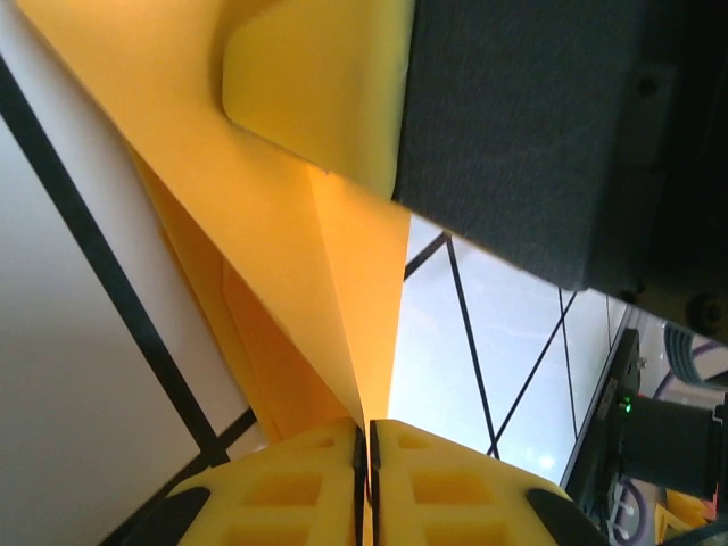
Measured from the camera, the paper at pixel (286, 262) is 9.1 cm away.
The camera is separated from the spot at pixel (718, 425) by 29.8 cm.
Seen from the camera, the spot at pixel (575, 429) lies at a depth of 29.5 cm.
